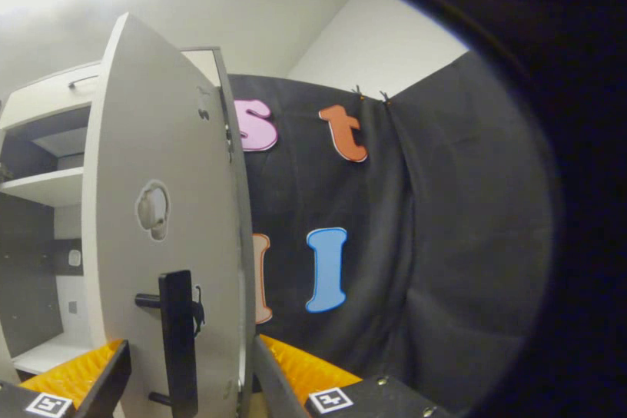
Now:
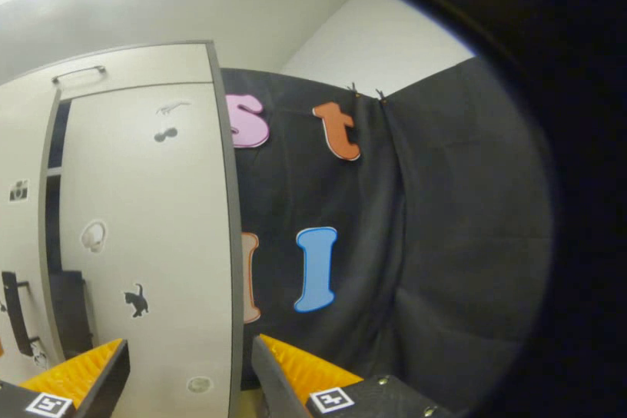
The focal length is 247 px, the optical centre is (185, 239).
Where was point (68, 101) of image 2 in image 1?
[86, 107]
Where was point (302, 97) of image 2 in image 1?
[308, 100]
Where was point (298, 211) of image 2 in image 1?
[308, 212]
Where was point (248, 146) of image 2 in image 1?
[257, 149]
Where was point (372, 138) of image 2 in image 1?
[378, 139]
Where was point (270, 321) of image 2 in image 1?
[282, 321]
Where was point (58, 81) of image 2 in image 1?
[74, 86]
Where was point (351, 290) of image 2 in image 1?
[362, 290]
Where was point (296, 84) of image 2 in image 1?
[302, 88]
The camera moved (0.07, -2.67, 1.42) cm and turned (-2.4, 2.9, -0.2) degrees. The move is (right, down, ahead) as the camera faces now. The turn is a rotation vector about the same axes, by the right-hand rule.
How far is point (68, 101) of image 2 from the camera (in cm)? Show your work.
Same point in image 1: (86, 107)
Lens distortion: too large to triangulate
Depth ≈ 35.1 cm
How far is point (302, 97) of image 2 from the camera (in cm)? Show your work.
Same point in image 1: (308, 100)
Lens distortion: too large to triangulate
Depth ≈ 69.2 cm
